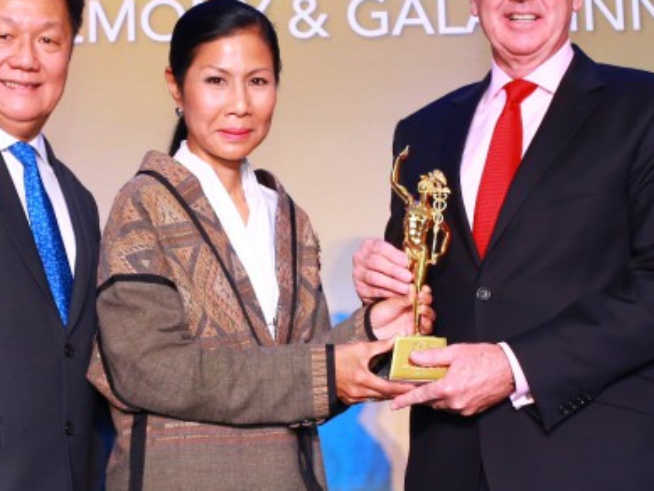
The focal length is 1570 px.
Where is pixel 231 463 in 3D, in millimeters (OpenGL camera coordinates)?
(-139, -318, -2289)

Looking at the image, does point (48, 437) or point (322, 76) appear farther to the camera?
point (322, 76)

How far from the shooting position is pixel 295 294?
2476 millimetres

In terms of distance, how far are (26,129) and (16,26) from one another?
17 cm

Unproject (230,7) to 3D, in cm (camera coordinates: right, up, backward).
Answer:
(-15, 38, -250)

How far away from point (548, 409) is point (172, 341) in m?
0.57

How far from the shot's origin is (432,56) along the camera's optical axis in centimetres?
438

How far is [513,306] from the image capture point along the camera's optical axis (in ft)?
8.12

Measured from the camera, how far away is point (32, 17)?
8.58 ft

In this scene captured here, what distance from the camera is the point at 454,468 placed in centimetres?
248

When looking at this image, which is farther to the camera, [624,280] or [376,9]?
[376,9]

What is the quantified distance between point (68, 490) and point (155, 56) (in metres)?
2.12

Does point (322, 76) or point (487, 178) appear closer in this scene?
point (487, 178)

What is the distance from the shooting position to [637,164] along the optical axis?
253 centimetres

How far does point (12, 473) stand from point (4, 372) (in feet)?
0.51

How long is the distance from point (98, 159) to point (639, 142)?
2091 mm

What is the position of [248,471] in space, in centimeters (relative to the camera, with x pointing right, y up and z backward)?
(-11, -33, -229)

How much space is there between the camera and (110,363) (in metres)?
2.36

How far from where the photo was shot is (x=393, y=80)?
14.3 ft

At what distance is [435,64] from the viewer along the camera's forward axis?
4376 millimetres

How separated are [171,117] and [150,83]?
115 millimetres
